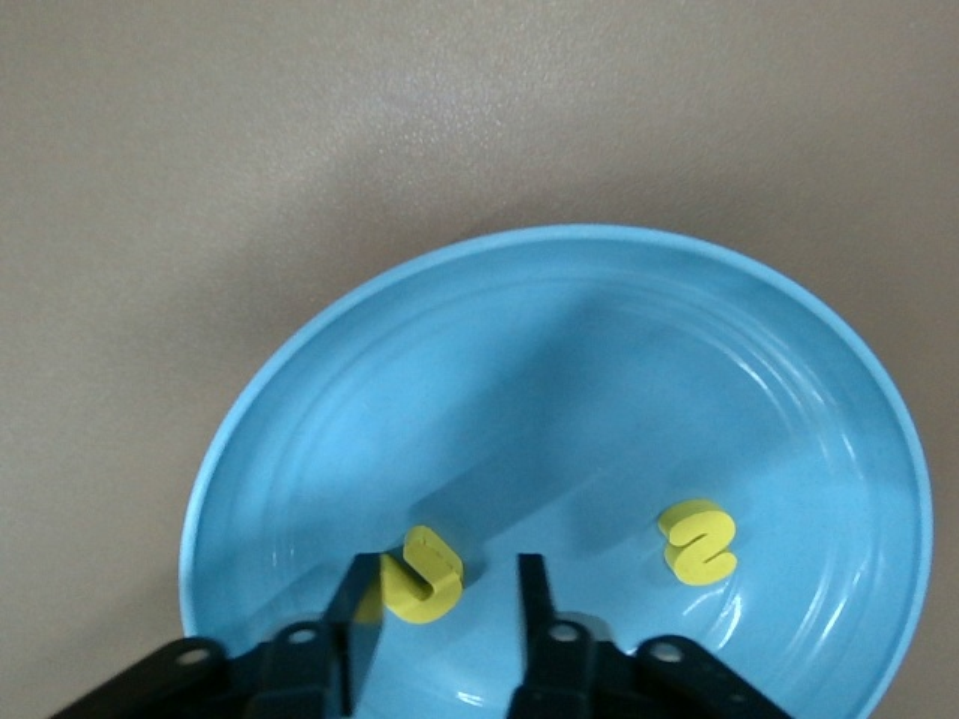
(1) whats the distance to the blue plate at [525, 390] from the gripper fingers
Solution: Approx. 60 millimeters.
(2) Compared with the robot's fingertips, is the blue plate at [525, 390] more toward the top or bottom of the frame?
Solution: Top.
